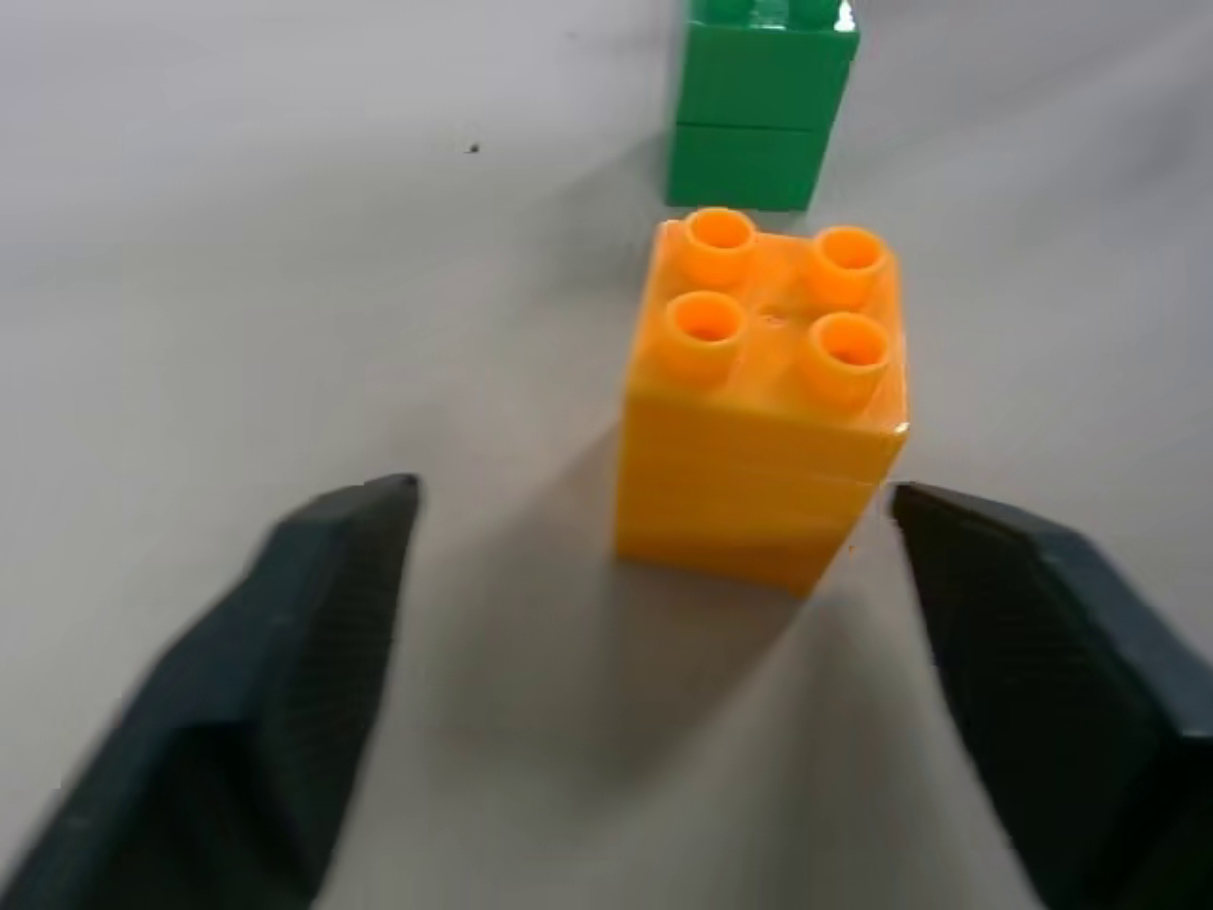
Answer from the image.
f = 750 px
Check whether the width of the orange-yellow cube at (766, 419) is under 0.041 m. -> Yes
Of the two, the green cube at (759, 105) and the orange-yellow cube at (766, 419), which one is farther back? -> Comparing how far the green cube at (759, 105) and the orange-yellow cube at (766, 419) are from the camera, the farther is the green cube.
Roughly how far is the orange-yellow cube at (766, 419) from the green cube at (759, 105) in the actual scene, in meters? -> The segment joining the orange-yellow cube at (766, 419) and the green cube at (759, 105) has a length of 0.086 m.
